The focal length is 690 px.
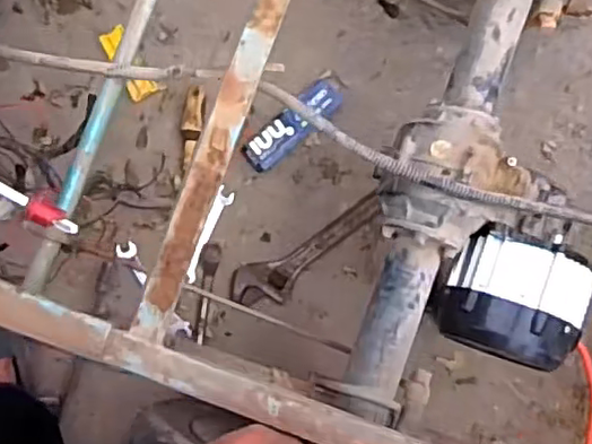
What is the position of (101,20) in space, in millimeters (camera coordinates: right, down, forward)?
(-266, -275, 920)

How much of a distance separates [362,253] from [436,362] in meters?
0.180

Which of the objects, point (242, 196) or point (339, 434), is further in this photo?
point (242, 196)

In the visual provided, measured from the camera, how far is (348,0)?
983mm

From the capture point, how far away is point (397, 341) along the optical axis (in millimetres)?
720

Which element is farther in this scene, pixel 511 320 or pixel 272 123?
pixel 272 123

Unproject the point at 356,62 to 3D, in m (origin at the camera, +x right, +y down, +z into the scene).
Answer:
(0.082, -0.222, 0.983)

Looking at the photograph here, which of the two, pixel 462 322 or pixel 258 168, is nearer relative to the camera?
pixel 462 322

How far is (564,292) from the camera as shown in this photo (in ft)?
2.377

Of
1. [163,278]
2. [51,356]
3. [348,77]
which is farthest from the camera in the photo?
[348,77]

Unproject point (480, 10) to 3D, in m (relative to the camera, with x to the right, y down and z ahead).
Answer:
(0.198, -0.230, 0.786)

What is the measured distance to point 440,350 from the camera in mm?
979

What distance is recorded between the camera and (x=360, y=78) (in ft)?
3.232

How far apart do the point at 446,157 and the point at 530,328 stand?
0.187 metres

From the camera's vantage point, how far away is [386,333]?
72.2cm

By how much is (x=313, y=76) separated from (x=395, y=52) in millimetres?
127

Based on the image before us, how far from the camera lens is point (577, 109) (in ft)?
3.426

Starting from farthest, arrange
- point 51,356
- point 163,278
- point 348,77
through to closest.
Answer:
point 348,77 > point 51,356 > point 163,278

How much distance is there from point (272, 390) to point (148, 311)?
125 mm

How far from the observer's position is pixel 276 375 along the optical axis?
0.763 meters

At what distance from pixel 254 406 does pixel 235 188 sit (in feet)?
1.363

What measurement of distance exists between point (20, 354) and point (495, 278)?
1.823ft

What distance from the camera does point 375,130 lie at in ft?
3.258
